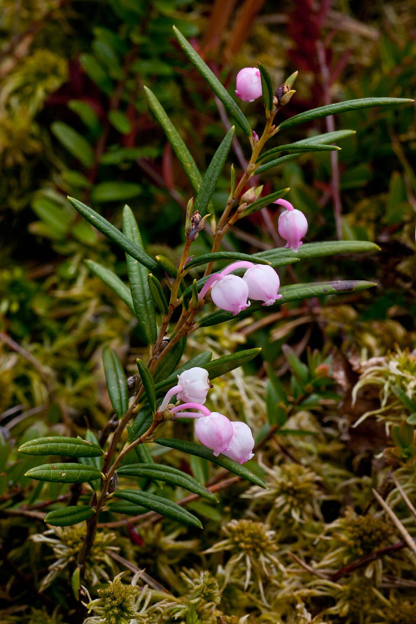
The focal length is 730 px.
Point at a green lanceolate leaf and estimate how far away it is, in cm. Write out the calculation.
Location: (292, 297)
Opposite edges: (199, 323), (372, 282)
Apparent span = √((372 - 199)² + (323 - 282)²) = 178 px
Actual span ≈ 3.1 cm
Distance from the camera = focal length × actual span / apparent span = 730 × 3.1 / 178 = 12.7 cm
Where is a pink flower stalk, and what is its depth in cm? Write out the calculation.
Location: (222, 275)
Opposite edges: (198, 295), (252, 262)
Apparent span = √((252 - 198)² + (295 - 262)²) = 63 px
Actual span ≈ 1.1 cm
Distance from the camera = focal length × actual span / apparent span = 730 × 1.1 / 63 = 12.7 cm
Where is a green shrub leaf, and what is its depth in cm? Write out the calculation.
Location: (139, 280)
Opposite edges: (125, 206), (150, 343)
Apparent span = √((150 - 125)² + (343 - 206)²) = 139 px
Actual span ≈ 2.6 cm
Distance from the camera = focal length × actual span / apparent span = 730 × 2.6 / 139 = 13.7 cm
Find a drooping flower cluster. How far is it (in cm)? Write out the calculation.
Location: (207, 419)
Opposite edges: (179, 376), (246, 460)
Apparent span = √((246 - 179)² + (460 - 376)²) = 107 px
Actual span ≈ 1.7 cm
Distance from the camera = focal length × actual span / apparent span = 730 × 1.7 / 107 = 11.6 cm
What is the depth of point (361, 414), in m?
0.18
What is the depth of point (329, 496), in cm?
17.8
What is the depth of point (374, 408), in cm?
17.9
